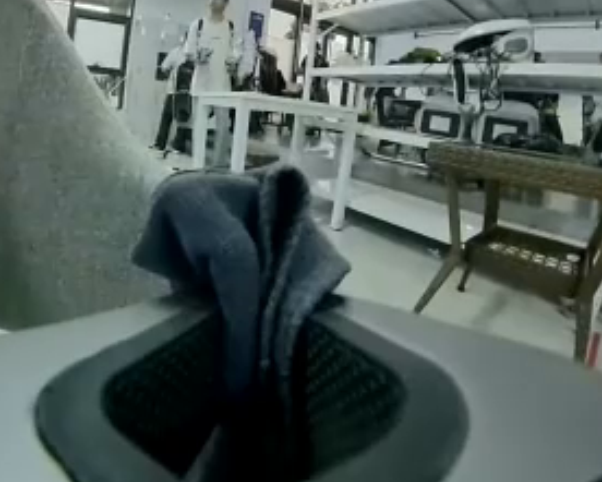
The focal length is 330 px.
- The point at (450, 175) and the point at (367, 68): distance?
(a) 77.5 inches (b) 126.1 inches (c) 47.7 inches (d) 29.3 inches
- (c) 47.7 inches
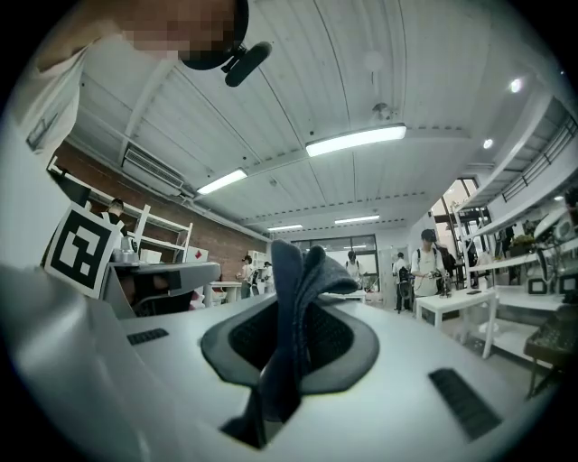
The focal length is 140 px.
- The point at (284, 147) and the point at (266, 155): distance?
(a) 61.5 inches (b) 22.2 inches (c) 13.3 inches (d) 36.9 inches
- (c) 13.3 inches
